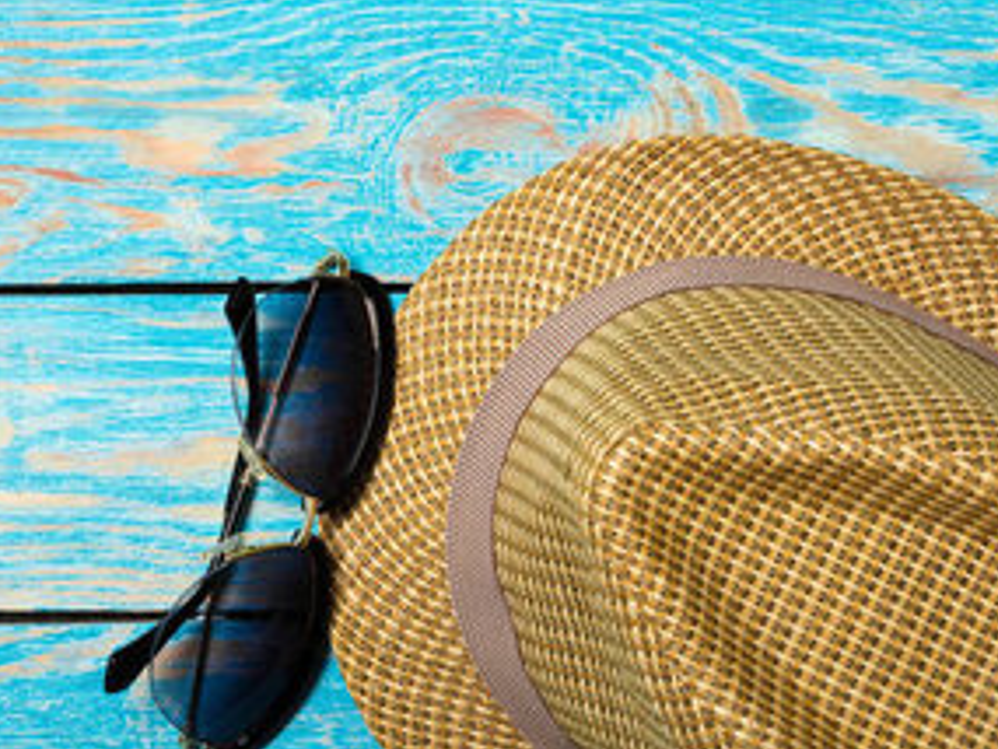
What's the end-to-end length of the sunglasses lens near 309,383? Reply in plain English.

Maybe 5.5 centimetres.

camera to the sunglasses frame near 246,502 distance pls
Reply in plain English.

About 61.1 centimetres from the camera.

